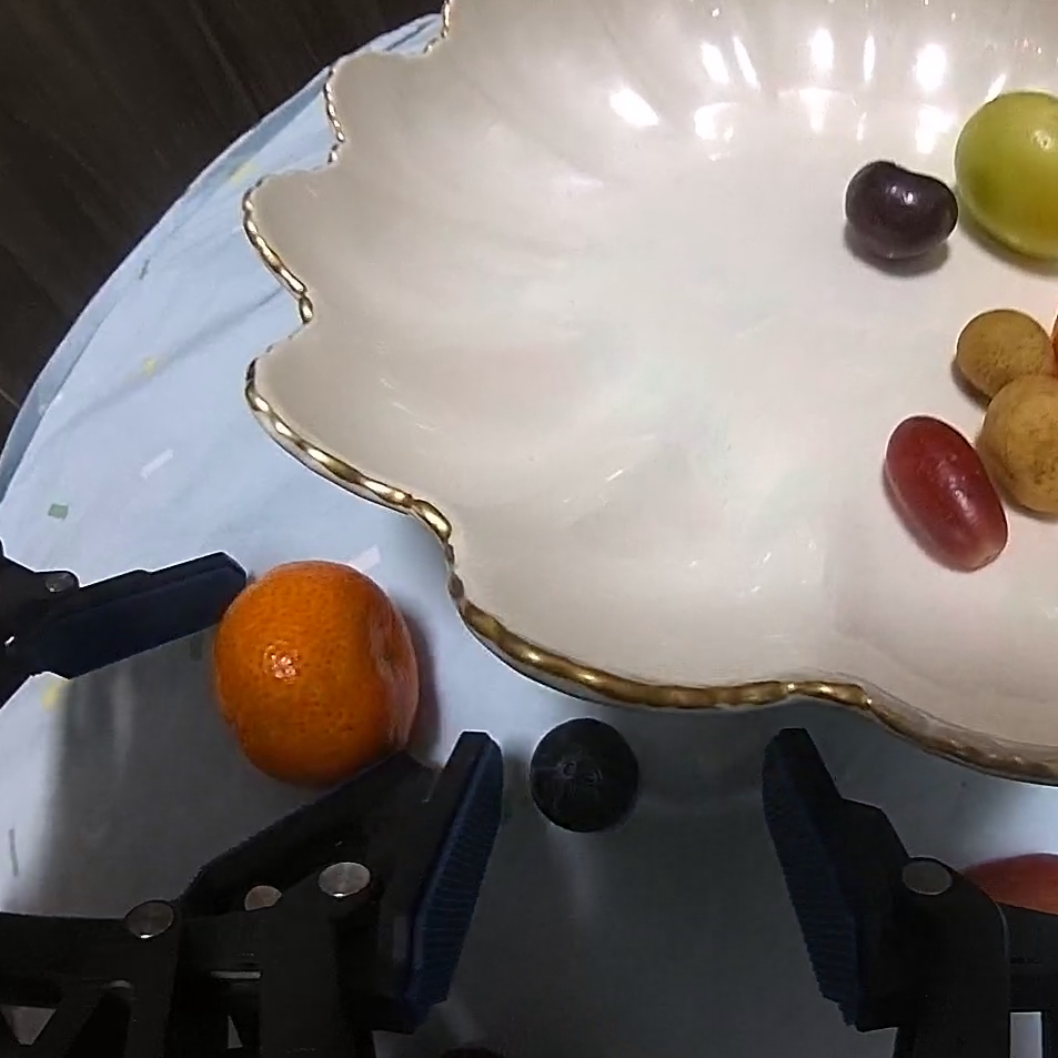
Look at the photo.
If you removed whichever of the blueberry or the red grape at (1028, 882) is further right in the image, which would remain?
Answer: The blueberry.
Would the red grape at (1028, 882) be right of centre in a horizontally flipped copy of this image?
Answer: No.
